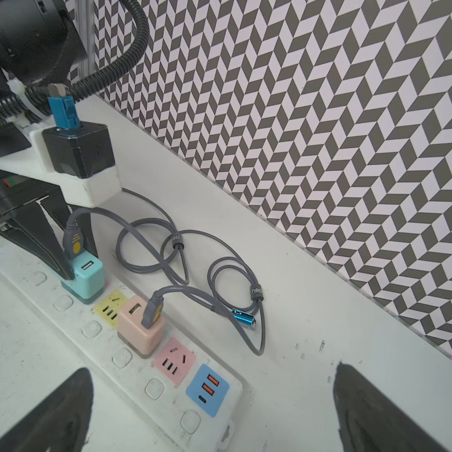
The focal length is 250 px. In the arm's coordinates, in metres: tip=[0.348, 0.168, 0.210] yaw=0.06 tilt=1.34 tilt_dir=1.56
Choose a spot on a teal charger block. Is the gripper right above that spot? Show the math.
Teal charger block: at (86, 286)
Spot straight below the gripper: below the image
Gap right in the image ≈ -0.081 m
Gap up in the image ≈ 0.123 m
Image right, in the arm's axes = (cos(yaw), sin(yaw)) = (cos(0.06), sin(0.06)) = (0.998, 0.060)
Image up, in the arm's axes = (-sin(yaw), cos(yaw)) = (-0.060, 0.998)
Move = gap right · image right + gap up · image up = -0.081 · (0.998, 0.060) + 0.123 · (-0.060, 0.998) = (-0.088, 0.118) m
Target = tip + move = (0.348, 0.168) + (-0.088, 0.118) = (0.260, 0.286) m
Distance to move = √((-0.088)² + 0.118²) = 0.147 m
Lined up (within 0.02 m)? 0.147 ≥ 0.02, so no
